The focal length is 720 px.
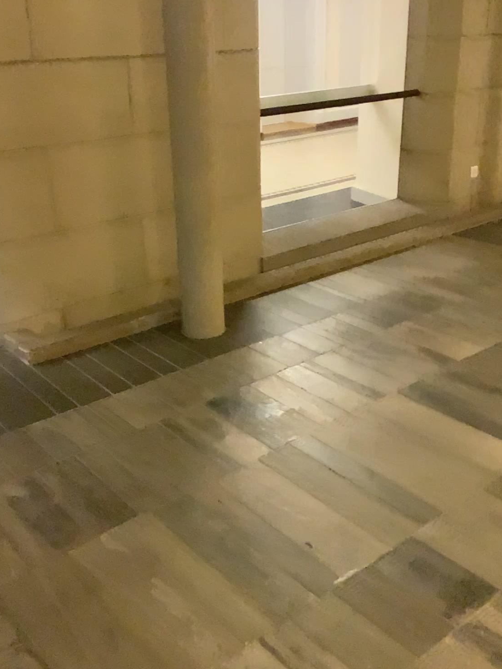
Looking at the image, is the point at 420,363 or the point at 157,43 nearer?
the point at 420,363

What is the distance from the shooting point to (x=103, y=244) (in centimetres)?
373

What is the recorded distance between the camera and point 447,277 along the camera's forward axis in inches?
170

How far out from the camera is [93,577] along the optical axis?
6.70 ft

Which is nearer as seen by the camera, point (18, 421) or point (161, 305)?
point (18, 421)

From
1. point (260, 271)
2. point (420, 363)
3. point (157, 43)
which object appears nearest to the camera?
point (420, 363)

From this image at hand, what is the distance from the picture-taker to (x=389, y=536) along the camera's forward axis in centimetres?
221

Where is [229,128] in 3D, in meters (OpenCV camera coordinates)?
(-0.12, -1.16, 4.01)

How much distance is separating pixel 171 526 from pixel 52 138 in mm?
2011

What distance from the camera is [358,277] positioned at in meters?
4.34

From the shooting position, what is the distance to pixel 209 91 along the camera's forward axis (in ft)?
11.9

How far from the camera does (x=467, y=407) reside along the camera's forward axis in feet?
9.53

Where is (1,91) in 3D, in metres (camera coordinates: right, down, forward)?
(-1.11, -1.08, 3.13)

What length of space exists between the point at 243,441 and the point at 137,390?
0.61 m

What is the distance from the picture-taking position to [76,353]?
3444mm

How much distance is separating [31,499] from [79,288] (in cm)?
156

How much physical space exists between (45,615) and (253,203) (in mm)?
2980

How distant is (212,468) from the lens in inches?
100

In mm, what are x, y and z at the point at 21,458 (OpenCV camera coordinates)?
(-827, 447, 2600)

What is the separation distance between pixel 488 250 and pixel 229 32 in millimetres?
2224

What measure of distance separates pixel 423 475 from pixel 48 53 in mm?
2433

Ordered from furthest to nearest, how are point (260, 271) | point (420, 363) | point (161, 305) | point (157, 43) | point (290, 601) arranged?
point (260, 271) → point (161, 305) → point (157, 43) → point (420, 363) → point (290, 601)
